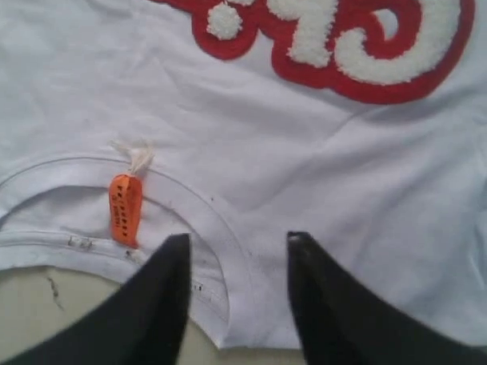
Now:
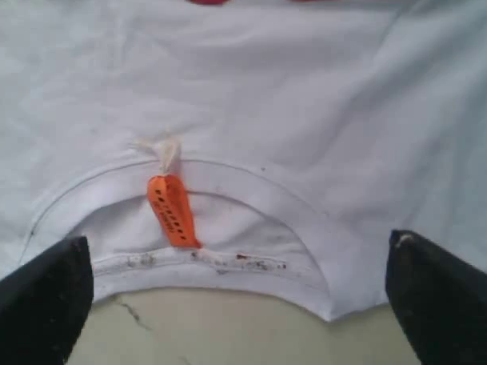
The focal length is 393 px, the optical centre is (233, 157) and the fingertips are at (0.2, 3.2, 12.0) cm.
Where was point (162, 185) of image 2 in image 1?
[125, 183]
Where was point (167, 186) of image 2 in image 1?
[129, 186]
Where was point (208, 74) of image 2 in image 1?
[196, 109]
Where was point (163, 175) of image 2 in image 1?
[129, 176]
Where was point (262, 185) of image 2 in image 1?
[207, 212]
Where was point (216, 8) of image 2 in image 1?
[220, 62]
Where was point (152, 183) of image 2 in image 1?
[117, 179]
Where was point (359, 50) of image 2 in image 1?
[316, 132]
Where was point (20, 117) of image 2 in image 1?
[29, 89]
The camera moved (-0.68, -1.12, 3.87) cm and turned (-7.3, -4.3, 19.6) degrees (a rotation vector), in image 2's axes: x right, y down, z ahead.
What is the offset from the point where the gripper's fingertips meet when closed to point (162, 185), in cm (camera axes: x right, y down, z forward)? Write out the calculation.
In image 1: (125, 183)
Lens distortion: small
Corrected for the turn = (125, 183) rotated by (7.3, 4.3, -19.6) degrees = (162, 163)
Shift in y = 163 - 185 = -22 px
Pixels from centre = 163 - 157 = 6 px
Depth = (focal length * move down - pixels from centre * move ahead) / shift = (393 * (-1.12) - 6 * 3.87) / (-22) = (-440.16 - 23.22) / (-22) = -463.38 / (-22) = 21.1 cm
Right of the camera = (x - centre x) * depth / focal length = (162 - 233) * 21.1 / 393 = -3.8 cm
Down from the camera = (y - centre y) * depth / focal length = (185 - 157) * 21.1 / 393 = 1.5 cm
Offset = (right, down, depth) - fingertips = (-3.8, 1.5, 21.1) - (0.2, 3.2, 12.0) = (-4.0, -1.7, 9.1) cm
Would the fingertips close on that exact spot? no
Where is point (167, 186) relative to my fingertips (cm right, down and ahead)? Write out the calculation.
In image 1: (129, 186)
Lens distortion: small
Corrected for the turn = (129, 186) rotated by (7.3, 4.3, -19.6) degrees = (167, 164)
Shift in y = 164 - 186 = -22 px
Pixels from centre = 164 - 157 = 7 px
Depth = (focal length * move down - pixels from centre * move ahead) / shift = (393 * (-1.12) - 7 * 3.87) / (-22) = (-440.16 - 27.09) / (-22) = -467.25 / (-22) = 21.2 cm
Right of the camera = (x - centre x) * depth / focal length = (167 - 233) * 21.2 / 393 = -3.6 cm
Down from the camera = (y - centre y) * depth / focal length = (186 - 157) * 21.2 / 393 = 1.6 cm
Offset = (right, down, depth) - fingertips = (-3.6, 1.6, 21.2) - (0.2, 3.2, 12.0) = (-3.8, -1.6, 9.2) cm
Would the fingertips close on that exact spot? no
